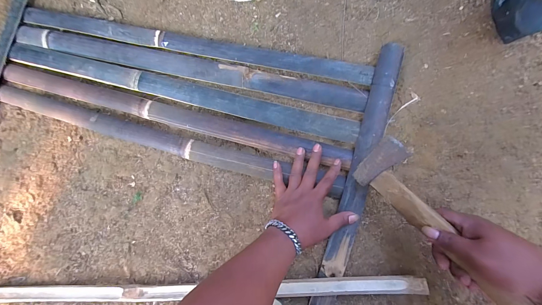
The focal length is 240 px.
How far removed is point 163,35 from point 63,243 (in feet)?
1.66

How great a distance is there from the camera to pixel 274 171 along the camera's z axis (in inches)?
17.63

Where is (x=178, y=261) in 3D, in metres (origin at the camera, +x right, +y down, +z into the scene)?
(-0.181, 0.215, 0.474)

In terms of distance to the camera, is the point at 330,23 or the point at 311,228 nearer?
the point at 311,228

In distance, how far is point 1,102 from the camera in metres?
0.58

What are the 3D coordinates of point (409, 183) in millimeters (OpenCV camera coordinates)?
(248, 55, 431)

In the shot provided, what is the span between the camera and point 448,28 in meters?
0.46

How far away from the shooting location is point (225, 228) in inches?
18.52

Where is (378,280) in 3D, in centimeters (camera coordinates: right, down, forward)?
(17.5, 21.0, 39.4)

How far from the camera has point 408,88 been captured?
0.45 m

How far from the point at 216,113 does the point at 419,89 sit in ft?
1.30

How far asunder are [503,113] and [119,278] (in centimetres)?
79.2

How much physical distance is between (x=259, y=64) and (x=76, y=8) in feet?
1.60

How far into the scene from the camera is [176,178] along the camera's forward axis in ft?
1.63

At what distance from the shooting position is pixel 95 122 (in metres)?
0.53

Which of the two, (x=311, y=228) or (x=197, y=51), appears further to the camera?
(x=197, y=51)

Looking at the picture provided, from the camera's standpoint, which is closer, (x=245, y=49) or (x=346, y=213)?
(x=346, y=213)

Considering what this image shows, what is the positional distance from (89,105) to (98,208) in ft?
0.77

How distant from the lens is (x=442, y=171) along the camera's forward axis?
427 mm

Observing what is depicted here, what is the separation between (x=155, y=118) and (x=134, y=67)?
126 mm

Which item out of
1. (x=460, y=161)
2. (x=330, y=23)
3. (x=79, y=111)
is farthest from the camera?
(x=79, y=111)

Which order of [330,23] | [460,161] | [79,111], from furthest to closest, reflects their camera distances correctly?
[79,111]
[330,23]
[460,161]

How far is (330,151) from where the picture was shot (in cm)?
45.3
